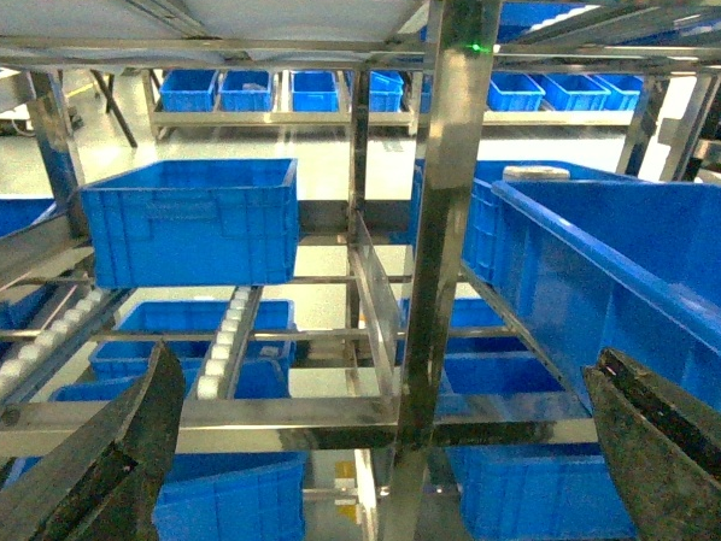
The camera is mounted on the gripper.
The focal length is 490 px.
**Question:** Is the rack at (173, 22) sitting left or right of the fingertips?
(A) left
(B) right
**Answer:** A

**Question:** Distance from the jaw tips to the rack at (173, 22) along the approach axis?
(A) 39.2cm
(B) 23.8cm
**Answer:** A

